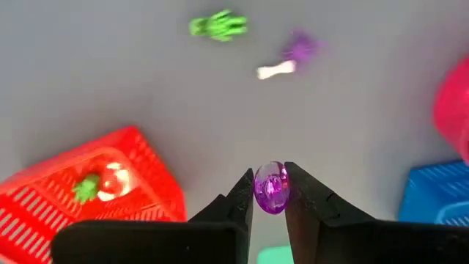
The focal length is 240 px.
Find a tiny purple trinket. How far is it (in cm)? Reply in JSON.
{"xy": [271, 178], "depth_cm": 9.6}
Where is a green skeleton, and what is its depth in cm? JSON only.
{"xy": [220, 26], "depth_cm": 15.5}
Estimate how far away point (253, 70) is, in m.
0.183
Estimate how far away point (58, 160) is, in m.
0.176
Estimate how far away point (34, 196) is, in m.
0.225
